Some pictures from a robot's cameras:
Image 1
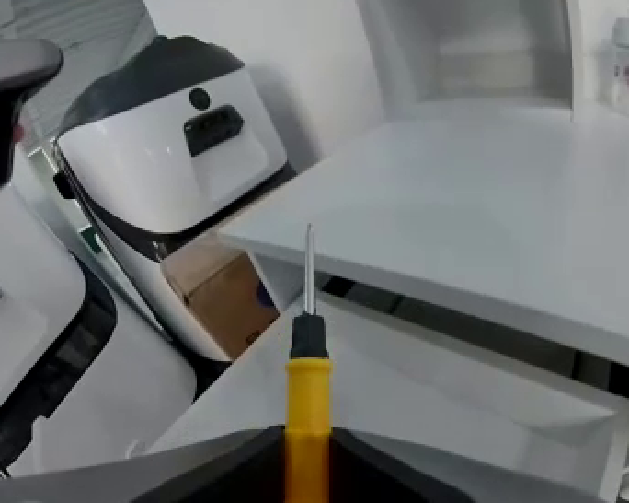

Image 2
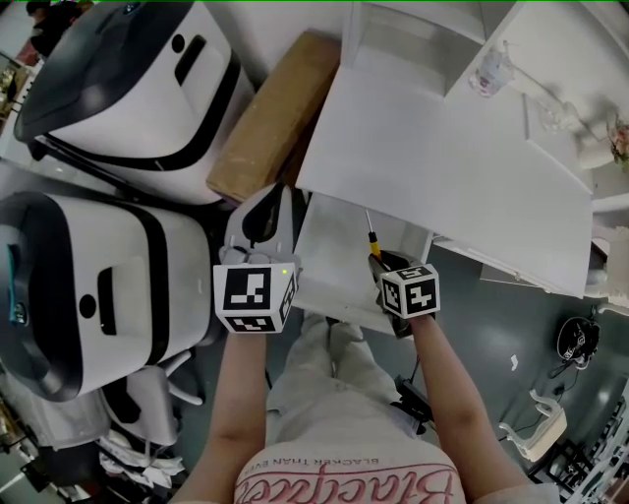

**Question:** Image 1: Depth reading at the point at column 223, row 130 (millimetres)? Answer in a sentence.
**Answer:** The image puts the point at column 223, row 130 at a depth of 627 mm.

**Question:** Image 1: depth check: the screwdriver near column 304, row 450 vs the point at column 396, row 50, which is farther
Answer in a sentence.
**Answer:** Of the two, the screwdriver near column 304, row 450 and the point at column 396, row 50, the farther is the point at column 396, row 50.

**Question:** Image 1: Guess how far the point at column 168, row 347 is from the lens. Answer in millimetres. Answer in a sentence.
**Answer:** The distance from the camera to the point at column 168, row 347 is 663 mm.

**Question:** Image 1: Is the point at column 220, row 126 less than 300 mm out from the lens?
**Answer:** No.

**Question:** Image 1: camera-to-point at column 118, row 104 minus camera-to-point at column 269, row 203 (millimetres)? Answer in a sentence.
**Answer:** The camera's distance to the point at column 118, row 104 is greater than its distance to the point at column 269, row 203 by 181 mm.

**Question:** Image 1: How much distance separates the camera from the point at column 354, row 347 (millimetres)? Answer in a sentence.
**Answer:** The point at column 354, row 347 is at a depth of 325 mm.

